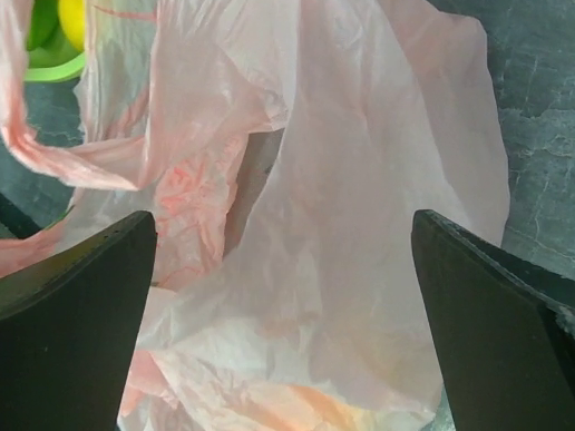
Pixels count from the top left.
The left/right gap between the gripper fingers and the bag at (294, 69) measures 3 mm right.
